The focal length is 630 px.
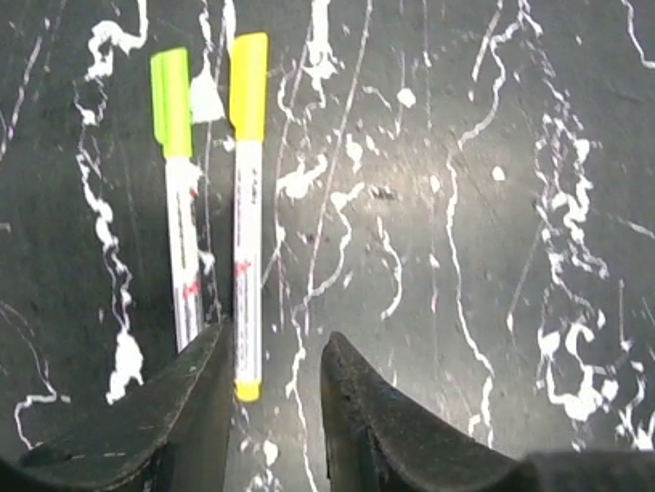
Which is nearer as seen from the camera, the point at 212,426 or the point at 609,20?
the point at 212,426

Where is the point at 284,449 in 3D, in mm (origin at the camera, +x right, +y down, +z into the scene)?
(-18, 83, 255)

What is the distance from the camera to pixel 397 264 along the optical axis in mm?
258

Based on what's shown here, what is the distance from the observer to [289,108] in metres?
0.250

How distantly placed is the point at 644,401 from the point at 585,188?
0.094 meters

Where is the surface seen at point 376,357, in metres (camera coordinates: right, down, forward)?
(0.020, 0.046, 0.259)

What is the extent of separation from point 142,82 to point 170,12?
2.9cm

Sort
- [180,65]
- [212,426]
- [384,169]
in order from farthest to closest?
[384,169] > [180,65] > [212,426]

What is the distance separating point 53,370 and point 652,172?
258mm

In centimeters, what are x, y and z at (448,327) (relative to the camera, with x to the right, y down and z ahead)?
(4.9, 3.3, 26.2)

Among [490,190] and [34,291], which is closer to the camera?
[34,291]

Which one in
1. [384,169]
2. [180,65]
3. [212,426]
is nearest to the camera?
[212,426]

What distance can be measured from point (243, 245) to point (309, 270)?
0.030m

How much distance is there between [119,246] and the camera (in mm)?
243

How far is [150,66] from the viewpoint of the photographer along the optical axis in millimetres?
241

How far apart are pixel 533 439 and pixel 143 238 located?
18.2 centimetres

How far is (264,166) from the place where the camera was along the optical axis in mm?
249

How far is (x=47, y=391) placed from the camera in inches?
9.49

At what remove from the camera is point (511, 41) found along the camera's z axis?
26.0 centimetres

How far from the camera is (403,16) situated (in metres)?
0.254

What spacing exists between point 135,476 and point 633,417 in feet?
0.868

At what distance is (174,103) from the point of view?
0.233 meters

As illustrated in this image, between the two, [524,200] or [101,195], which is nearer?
[101,195]
